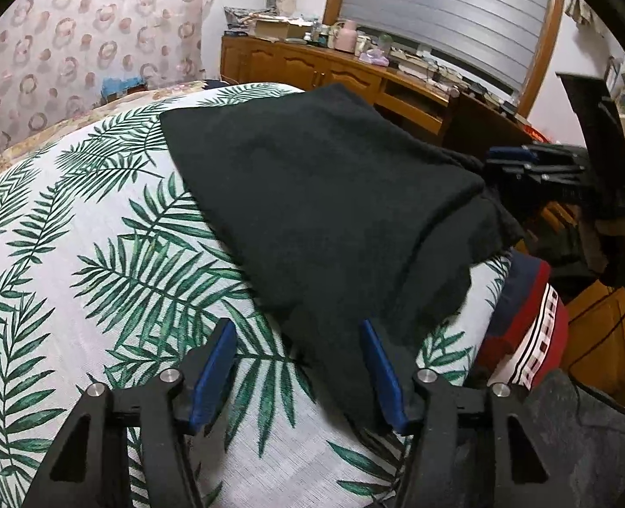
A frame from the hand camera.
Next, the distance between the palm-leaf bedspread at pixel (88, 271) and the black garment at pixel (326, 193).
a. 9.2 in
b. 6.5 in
b
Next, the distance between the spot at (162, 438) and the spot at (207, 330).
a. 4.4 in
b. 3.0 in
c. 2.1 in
b
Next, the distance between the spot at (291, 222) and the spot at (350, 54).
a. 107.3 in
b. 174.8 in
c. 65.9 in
c
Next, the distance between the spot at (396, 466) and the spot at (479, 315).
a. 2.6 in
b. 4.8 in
b
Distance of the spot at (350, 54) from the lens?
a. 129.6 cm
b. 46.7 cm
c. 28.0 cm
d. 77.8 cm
a
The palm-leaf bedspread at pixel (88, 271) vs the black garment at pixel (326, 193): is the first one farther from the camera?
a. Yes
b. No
b
